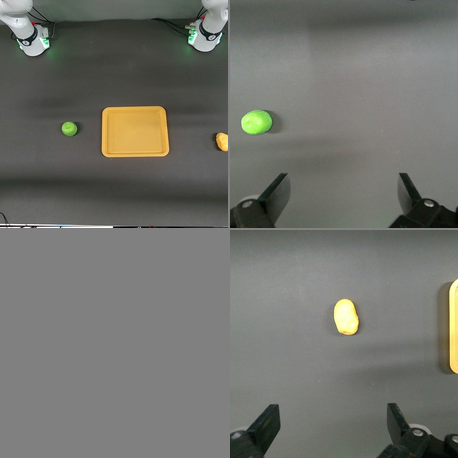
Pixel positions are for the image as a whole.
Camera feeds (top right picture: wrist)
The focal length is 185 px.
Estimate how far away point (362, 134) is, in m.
0.585
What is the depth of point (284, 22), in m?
0.533
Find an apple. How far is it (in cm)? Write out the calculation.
Position in the image: (256, 121)
Opposite edges: (256, 109), (256, 134)
Size in pixels = 134 - 109 = 25 px
True size ≈ 7.3 cm
Distance = focal length · true size / size in pixels = 185 · 7.3 / 25 = 54.0 cm
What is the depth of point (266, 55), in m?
0.550
